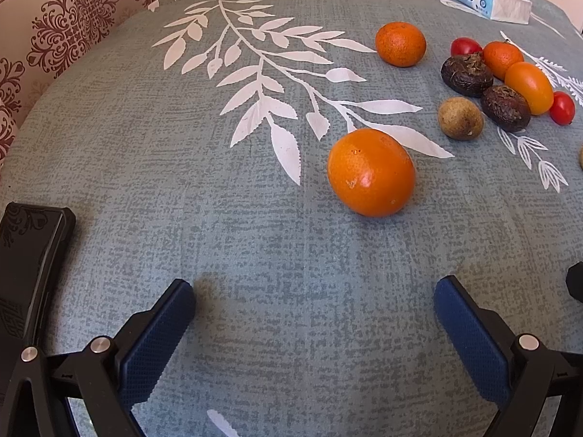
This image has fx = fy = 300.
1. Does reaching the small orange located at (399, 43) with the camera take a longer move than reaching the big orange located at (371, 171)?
Yes
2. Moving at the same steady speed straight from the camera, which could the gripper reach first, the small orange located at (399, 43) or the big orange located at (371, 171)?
The big orange
